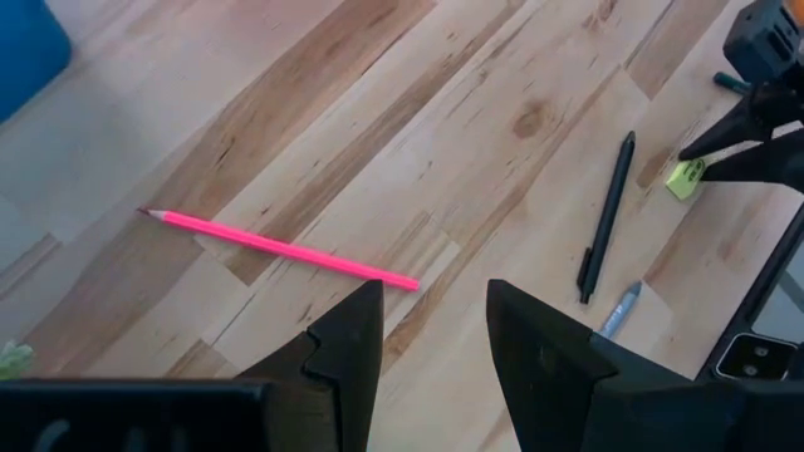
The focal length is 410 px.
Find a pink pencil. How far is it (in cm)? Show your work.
Location: (202, 226)
Endpoints: (140, 209), (418, 286)
Apparent size = sqrt((418 - 140)^2 + (286 - 209)^2) = 288 px
True size ≈ 17.7 cm
Distance = focal length * true size / apparent size = 410 * 17.7 / 288 = 25.2 cm
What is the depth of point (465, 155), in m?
0.295
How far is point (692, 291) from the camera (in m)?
0.343
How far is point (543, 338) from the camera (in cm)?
7.3
